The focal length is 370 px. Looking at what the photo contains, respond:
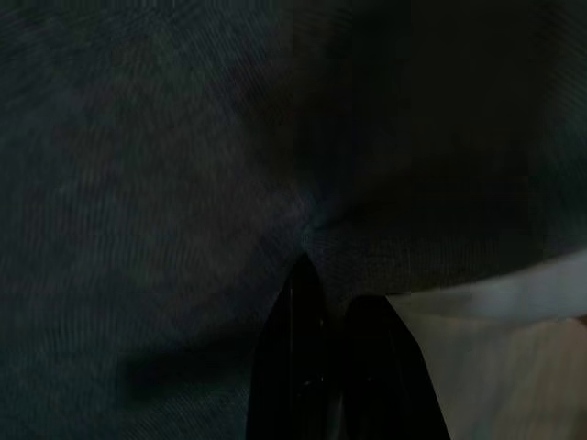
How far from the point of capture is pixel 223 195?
0.273 ft

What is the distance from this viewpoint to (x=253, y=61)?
77 millimetres

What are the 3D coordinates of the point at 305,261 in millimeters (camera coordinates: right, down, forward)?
(3, 11, 88)

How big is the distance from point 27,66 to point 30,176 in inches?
0.80

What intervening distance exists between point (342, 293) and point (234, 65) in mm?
53

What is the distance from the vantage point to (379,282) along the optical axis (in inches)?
3.22

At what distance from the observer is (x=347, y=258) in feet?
0.273

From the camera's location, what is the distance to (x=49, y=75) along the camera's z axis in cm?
6.9

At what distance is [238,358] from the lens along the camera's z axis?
0.094 meters

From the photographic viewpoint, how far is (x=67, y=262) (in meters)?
0.079

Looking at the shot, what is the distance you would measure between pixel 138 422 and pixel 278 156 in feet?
0.235

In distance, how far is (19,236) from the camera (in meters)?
0.075

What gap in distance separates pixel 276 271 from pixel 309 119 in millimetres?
37

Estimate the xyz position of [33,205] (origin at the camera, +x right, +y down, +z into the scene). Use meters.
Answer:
(-0.052, -0.002, 0.074)

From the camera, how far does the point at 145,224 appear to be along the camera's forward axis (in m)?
0.080

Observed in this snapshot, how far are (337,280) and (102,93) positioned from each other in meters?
0.060

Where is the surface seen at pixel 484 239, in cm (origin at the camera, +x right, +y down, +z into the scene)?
(4.3, 0.6, 8.5)

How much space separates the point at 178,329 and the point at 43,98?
56mm
